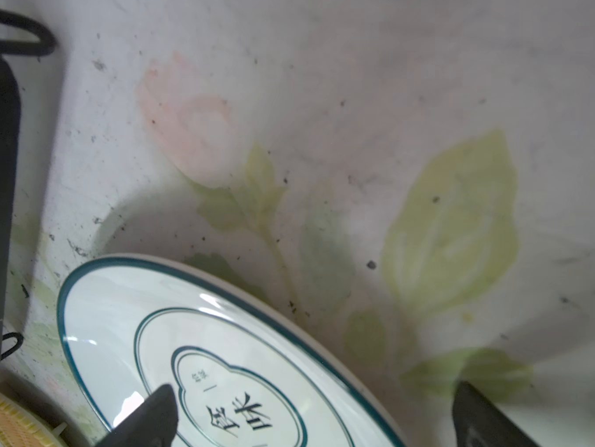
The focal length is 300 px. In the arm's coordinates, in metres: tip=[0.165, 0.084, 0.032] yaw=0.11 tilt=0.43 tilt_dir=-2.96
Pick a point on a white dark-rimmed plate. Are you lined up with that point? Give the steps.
White dark-rimmed plate: pixel (280, 416)
Spot straight below the gripper: (335, 346)
Error right in the picture: about -0.020 m
Error up in the picture: about -0.039 m
Picture right, in the arm's axes = (cos(yaw), sin(yaw)) = (cos(0.11), sin(0.11)) = (0.994, 0.110)
Picture up, in the arm's axes = (-sin(yaw), cos(yaw)) = (-0.110, 0.994)
Move = error right * picture right + error up * picture up = -0.020 * (0.994, 0.110) + (-0.039) * (-0.110, 0.994) = (-0.016, -0.041) m
New position = tip + move = (0.165, 0.084) + (-0.016, -0.041) = (0.149, 0.043) m
Distance to move = sqrt((-0.016)^2 + (-0.041)^2) = 0.044 m
Lined up (within 0.02 m)? 0.044 >= 0.02, so no
